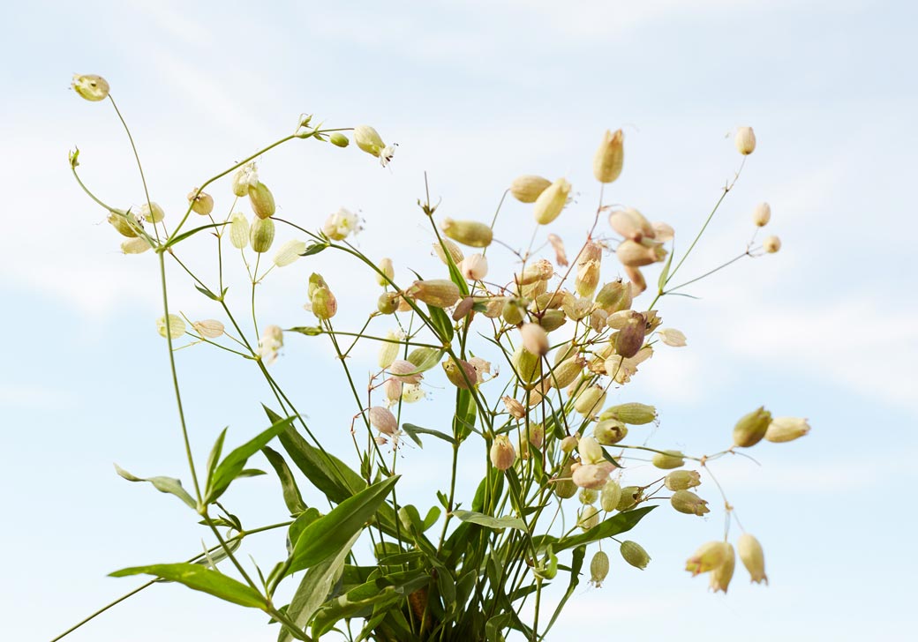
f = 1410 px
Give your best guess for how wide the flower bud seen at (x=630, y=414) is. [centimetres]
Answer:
0.7 centimetres
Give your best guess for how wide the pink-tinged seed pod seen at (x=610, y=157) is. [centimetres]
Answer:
0.8 centimetres
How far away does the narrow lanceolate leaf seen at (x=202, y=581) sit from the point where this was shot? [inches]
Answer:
15.9 inches
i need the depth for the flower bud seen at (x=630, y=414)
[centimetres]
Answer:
44.9 centimetres
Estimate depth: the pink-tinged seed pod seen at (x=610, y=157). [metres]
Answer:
0.409 metres
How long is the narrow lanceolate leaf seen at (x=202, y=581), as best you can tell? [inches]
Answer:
1.7 inches
